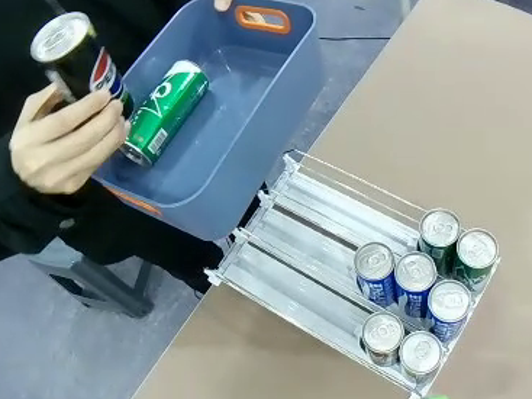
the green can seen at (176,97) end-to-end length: 5.4 inches
